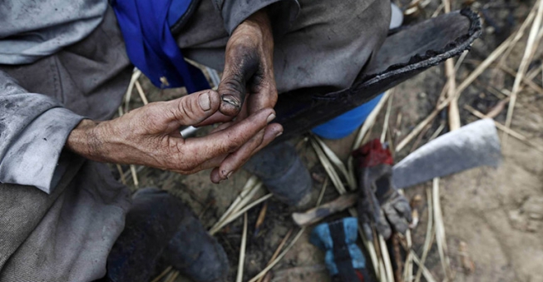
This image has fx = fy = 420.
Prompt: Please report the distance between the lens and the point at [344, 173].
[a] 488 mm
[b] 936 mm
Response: [b]

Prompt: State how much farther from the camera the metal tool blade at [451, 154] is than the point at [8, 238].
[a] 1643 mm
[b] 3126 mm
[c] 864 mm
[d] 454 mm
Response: [d]

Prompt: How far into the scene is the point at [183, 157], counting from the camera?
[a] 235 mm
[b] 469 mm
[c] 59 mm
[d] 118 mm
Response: [b]

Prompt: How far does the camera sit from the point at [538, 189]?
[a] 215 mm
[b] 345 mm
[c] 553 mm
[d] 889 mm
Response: [d]

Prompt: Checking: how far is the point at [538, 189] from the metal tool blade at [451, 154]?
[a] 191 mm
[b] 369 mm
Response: [a]

